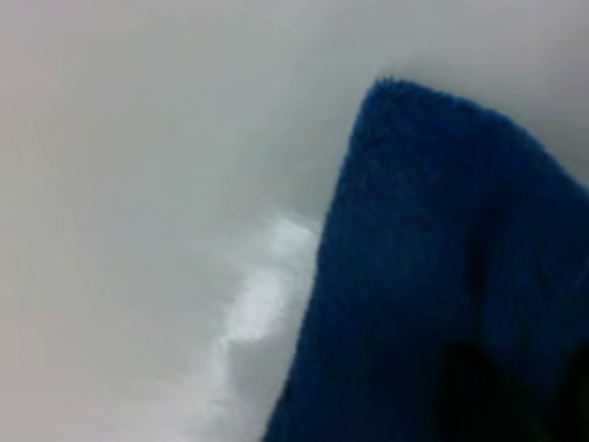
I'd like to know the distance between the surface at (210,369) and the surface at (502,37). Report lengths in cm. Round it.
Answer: 10cm
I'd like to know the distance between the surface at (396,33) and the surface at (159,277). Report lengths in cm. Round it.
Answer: 8cm
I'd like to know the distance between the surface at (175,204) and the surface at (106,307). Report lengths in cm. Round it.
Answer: 3cm
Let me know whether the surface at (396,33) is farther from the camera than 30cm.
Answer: no
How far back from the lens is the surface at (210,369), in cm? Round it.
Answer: 13cm
